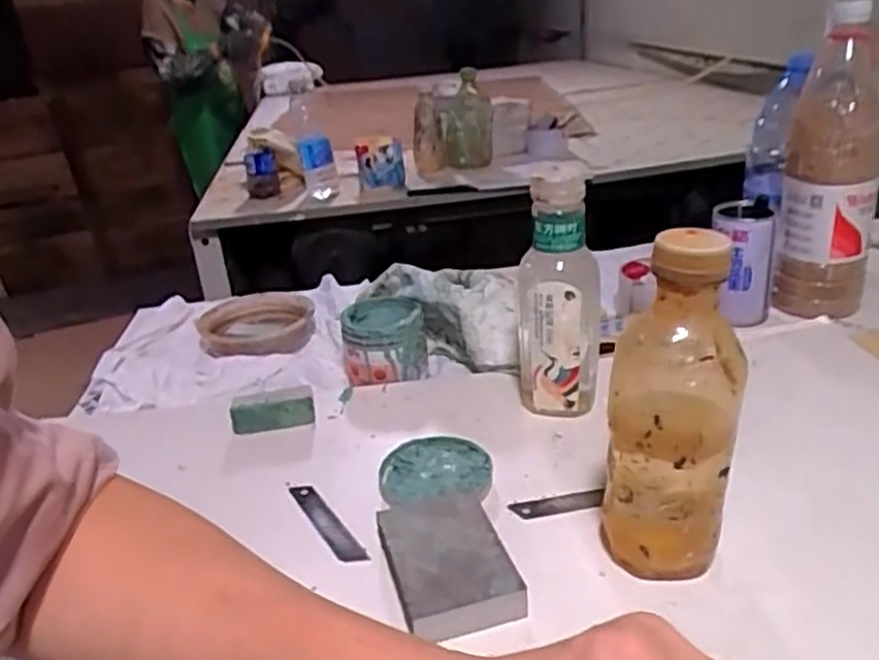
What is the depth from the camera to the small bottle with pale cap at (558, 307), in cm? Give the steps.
Opposite edges: (559, 170), (558, 417)
Actual size across the line of sight ≈ 19.8 cm
Apparent size = sqrt((559 - 558)^2 + (417 - 170)^2) = 247 px
Focal length ≈ 730 px
Distance = focal length * actual size / apparent size = 730 * 19.8 / 247 = 58.5 cm
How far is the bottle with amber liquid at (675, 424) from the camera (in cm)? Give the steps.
Opposite edges: (706, 228), (646, 580)
Actual size across the line of sight ≈ 20.5 cm
Apparent size = sqrt((706 - 646)^2 + (580 - 228)^2) = 357 px
Distance = focal length * actual size / apparent size = 730 * 20.5 / 357 = 41.9 cm
